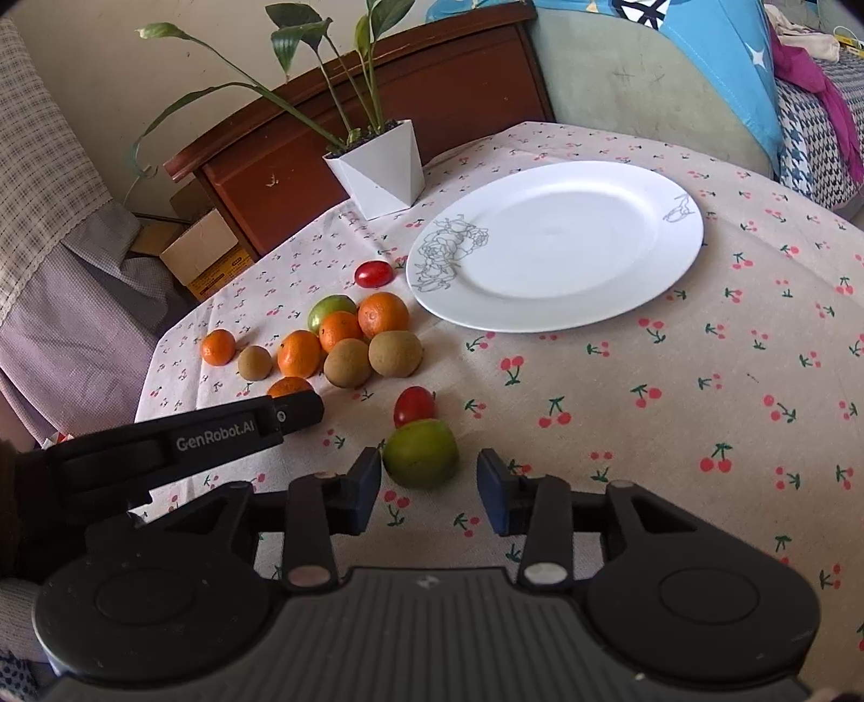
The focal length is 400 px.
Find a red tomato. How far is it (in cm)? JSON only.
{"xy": [415, 403], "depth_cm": 18.9}
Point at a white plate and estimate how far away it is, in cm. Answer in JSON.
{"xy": [556, 247], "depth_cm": 24.4}
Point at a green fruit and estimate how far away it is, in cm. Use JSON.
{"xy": [421, 454], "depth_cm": 14.1}
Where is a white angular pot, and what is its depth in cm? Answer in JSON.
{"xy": [382, 174], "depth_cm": 36.6}
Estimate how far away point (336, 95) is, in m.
0.350
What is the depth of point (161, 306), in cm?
52.7
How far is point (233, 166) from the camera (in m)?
0.380
